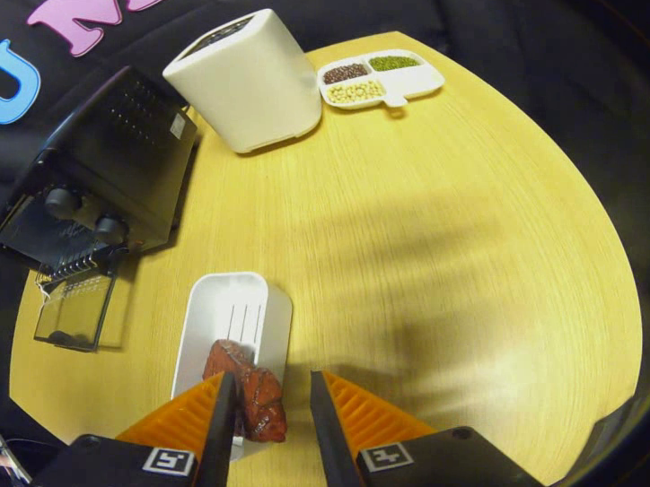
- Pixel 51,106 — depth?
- 0.456 metres
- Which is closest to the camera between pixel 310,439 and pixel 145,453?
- Pixel 145,453
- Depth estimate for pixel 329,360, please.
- 0.211 metres
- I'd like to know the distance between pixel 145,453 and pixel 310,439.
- 0.169 metres
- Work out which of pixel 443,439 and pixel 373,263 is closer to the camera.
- Pixel 443,439
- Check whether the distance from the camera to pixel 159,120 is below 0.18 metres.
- Nope
